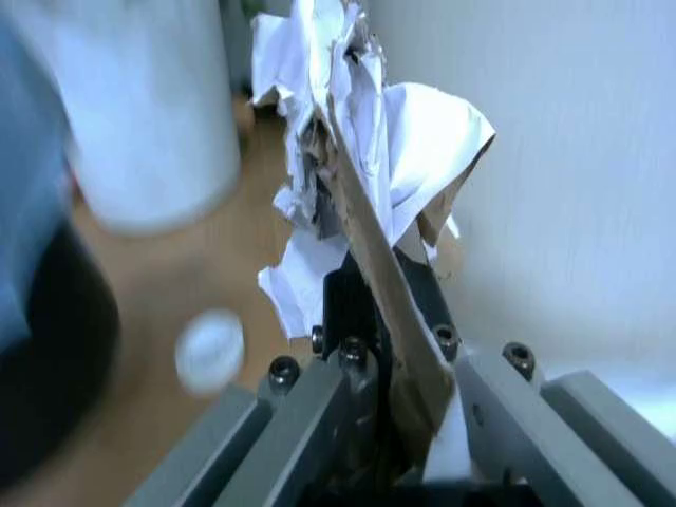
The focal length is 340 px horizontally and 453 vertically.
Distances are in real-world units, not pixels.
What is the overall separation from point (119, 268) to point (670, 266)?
0.729 metres

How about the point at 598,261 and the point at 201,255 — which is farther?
the point at 201,255

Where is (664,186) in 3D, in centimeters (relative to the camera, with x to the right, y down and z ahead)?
(18.1, -2.8, 18.4)

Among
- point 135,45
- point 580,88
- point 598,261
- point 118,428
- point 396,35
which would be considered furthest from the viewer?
point 135,45

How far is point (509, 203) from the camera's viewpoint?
22.6cm

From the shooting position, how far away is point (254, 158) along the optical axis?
868mm

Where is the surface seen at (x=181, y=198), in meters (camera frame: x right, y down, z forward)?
(-0.311, -0.087, 0.689)

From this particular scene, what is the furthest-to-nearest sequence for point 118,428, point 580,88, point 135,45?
point 135,45 → point 118,428 → point 580,88

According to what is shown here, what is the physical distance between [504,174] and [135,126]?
1.996 ft

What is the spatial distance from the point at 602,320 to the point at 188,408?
0.438m

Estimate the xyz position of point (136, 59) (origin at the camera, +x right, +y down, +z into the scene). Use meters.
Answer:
(-0.323, -0.240, 0.551)

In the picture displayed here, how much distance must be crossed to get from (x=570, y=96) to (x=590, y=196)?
1.90 inches

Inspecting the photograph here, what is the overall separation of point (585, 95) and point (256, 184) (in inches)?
26.99

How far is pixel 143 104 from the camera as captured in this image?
585 millimetres

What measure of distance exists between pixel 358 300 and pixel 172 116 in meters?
0.623

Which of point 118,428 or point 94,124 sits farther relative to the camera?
point 94,124

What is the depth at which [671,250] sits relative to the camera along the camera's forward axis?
7.88 inches

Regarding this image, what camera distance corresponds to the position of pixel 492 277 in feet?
0.851

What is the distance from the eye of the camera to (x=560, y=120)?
7.50 inches

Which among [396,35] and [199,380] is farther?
[199,380]

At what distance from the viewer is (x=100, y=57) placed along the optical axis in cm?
53.2

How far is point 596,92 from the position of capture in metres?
0.177

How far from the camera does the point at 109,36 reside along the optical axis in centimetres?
52.3
